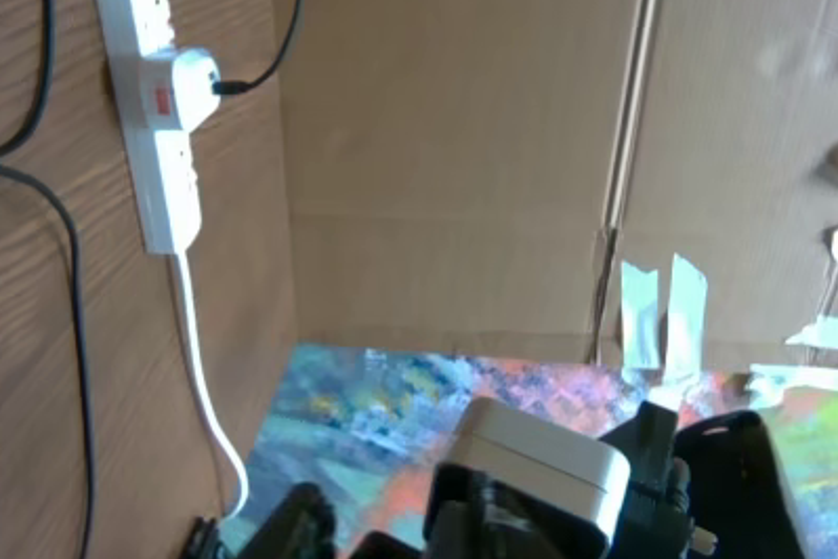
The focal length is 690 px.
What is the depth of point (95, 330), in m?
0.451
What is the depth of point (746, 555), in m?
0.226
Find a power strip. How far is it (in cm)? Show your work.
Location: (164, 74)
Edges: (120, 112), (213, 94)
Span in the image = sqrt((213 - 120)^2 + (112 - 94)^2) = 95 px
Actual span: about 6.3 cm
Depth = focal length * actual span / span in the image = 690 * 6.3 / 95 = 45.8 cm
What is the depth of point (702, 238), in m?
0.908
